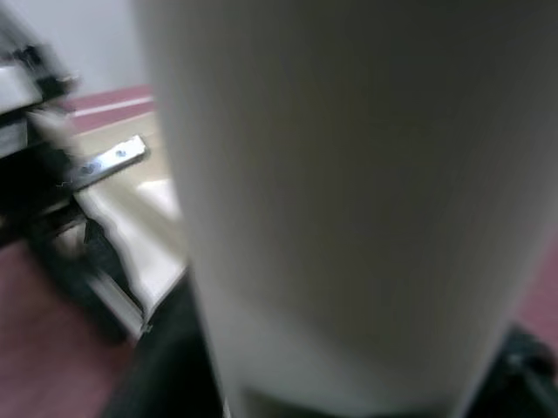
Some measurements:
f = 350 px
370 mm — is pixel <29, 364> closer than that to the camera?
yes
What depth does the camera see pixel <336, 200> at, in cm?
about 4.9 cm
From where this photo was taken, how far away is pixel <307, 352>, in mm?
about 66 mm
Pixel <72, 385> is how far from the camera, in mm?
about 176 mm
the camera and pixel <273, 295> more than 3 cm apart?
yes
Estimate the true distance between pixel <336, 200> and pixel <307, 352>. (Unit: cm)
about 3.3 cm
